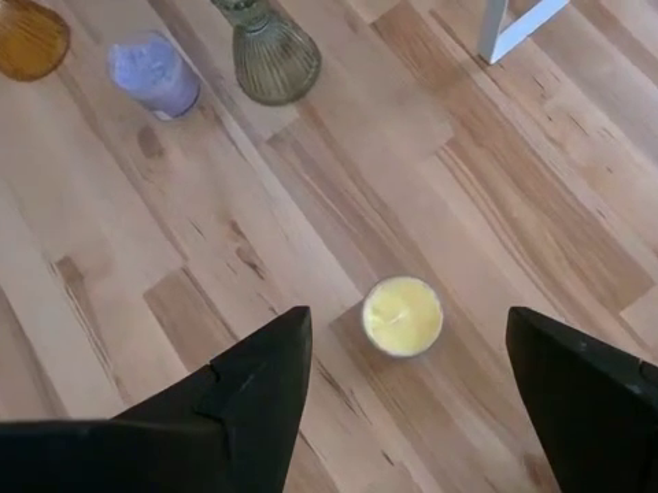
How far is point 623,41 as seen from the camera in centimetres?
31.5

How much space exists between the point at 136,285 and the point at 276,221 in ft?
0.380

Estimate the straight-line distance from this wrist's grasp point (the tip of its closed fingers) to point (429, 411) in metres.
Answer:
0.210

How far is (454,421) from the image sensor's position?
11.29 inches

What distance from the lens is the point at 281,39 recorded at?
330 mm

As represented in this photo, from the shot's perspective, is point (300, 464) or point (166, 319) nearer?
point (300, 464)

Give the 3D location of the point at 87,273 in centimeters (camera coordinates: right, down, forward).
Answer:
(-18.3, 2.0, 35.8)

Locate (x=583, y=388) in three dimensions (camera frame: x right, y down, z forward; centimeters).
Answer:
(4.3, 2.4, 7.0)

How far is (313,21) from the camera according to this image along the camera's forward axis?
367 millimetres

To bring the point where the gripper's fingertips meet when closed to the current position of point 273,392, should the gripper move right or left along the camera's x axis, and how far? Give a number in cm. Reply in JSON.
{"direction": "left", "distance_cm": 3.2}

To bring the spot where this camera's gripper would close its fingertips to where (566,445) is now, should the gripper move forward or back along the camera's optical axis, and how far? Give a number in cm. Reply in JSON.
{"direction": "back", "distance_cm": 3.1}

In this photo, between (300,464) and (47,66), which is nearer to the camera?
(300,464)

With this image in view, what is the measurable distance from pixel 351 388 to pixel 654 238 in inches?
9.23

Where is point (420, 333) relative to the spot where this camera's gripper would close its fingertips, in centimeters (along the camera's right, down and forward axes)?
(3.4, 3.5, 16.2)

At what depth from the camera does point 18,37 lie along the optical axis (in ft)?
1.254

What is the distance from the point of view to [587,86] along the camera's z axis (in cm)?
31.3

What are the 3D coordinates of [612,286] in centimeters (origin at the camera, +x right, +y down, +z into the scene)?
(19.4, 2.8, 28.3)

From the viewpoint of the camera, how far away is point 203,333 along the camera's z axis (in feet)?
1.086

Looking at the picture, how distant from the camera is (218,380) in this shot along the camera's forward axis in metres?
0.070

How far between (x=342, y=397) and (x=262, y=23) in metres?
0.260

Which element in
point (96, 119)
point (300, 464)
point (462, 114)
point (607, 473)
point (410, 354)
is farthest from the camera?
point (96, 119)

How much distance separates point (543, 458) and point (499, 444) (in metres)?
0.029

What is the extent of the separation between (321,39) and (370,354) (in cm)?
25.2

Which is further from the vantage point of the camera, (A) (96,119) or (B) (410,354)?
(A) (96,119)

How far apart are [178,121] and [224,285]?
14.1cm

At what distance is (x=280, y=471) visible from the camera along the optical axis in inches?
3.27

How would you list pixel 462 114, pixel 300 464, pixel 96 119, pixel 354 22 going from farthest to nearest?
1. pixel 96 119
2. pixel 354 22
3. pixel 462 114
4. pixel 300 464
